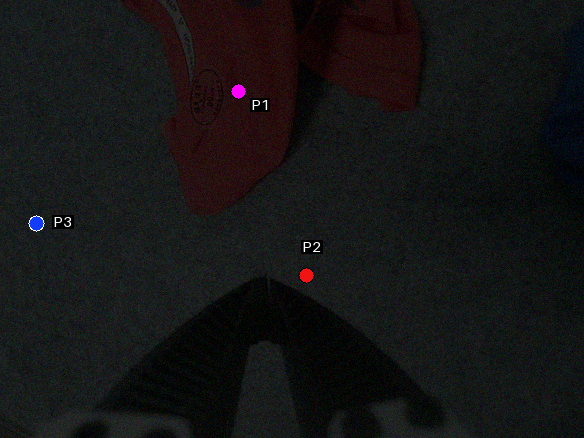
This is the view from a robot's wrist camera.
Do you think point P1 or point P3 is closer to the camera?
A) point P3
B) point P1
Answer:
B
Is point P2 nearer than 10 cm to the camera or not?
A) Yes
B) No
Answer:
B
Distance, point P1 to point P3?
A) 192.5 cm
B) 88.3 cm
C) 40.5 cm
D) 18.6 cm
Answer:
D
